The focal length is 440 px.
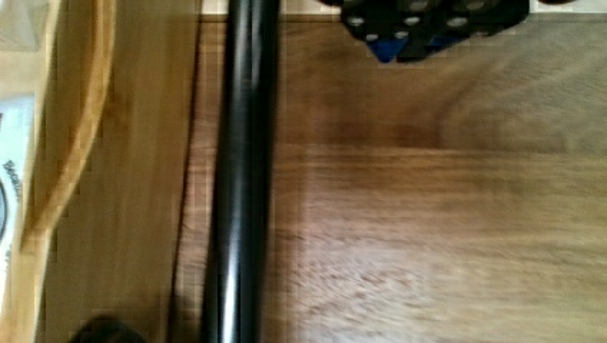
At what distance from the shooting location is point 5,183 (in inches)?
7.80

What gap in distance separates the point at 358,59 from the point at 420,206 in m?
0.084

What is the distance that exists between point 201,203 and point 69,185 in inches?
3.55

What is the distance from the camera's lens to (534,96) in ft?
0.717

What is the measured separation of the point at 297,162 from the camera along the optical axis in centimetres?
22.8

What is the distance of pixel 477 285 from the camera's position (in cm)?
20.3

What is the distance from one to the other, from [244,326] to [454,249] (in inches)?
4.33

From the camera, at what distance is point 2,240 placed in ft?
0.629

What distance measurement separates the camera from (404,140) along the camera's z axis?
0.222 metres

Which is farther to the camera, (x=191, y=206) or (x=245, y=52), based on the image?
(x=191, y=206)

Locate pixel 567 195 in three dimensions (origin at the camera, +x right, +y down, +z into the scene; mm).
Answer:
(120, 13, 206)

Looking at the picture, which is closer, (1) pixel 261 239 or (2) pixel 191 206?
(1) pixel 261 239

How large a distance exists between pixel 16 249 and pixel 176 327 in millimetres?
103

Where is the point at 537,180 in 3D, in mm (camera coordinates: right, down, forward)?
(107, 7, 210)

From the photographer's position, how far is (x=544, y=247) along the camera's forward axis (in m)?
0.203

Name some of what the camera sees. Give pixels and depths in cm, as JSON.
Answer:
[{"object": "handle", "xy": [239, 179], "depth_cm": 15.5}]

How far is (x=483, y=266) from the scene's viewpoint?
0.670ft
